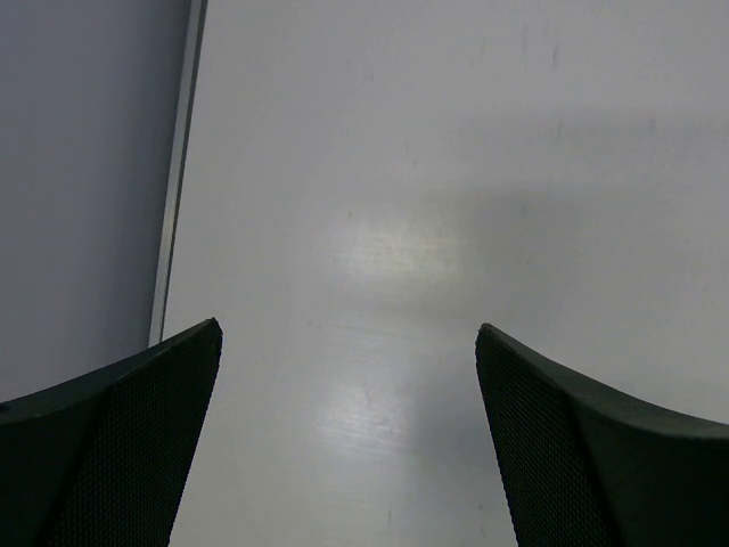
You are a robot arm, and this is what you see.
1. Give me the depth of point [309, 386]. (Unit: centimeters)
About 34.7 cm.
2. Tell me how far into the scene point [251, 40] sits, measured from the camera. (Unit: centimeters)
It's about 37.6 cm away.
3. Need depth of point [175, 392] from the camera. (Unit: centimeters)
Point [175, 392] sits about 11.4 cm away.
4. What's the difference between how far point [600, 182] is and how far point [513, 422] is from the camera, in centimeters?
Around 20.5 cm, I think.
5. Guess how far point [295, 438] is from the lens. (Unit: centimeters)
Somewhere near 34.7 cm.
